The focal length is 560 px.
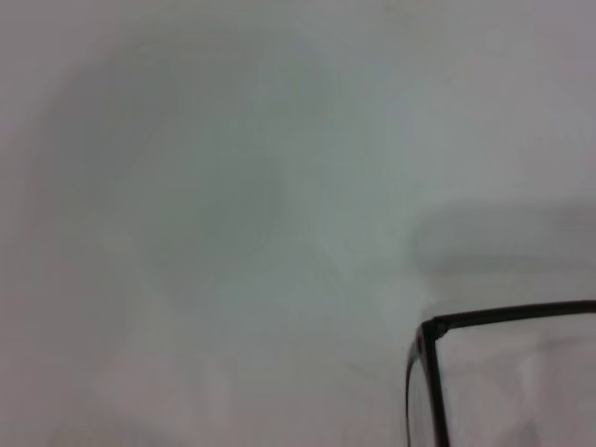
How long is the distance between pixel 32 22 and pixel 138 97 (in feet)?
0.305

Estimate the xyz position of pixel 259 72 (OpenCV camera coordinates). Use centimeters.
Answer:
(-2.4, -8.2, 30.3)

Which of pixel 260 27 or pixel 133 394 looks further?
pixel 260 27

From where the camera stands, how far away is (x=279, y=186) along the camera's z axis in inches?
10.87

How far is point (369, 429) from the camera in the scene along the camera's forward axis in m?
0.230

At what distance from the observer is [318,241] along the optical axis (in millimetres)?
262

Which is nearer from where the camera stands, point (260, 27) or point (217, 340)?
point (217, 340)

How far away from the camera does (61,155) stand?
0.301m

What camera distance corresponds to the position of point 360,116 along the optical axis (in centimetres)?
28.5

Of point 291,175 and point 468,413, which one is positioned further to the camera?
point 291,175

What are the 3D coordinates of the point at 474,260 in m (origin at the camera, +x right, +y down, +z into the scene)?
(0.076, 0.015, 0.252)

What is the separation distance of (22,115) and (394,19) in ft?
0.689

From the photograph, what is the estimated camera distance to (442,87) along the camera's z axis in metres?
0.285

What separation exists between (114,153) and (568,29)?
24.1cm

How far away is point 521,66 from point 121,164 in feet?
0.684

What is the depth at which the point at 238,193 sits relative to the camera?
0.278 metres

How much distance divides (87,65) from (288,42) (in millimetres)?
115

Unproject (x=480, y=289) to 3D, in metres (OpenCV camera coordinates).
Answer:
(0.077, 0.028, 0.247)

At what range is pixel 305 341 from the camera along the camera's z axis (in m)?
0.247

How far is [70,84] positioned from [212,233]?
0.129 meters

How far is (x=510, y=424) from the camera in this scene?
225mm
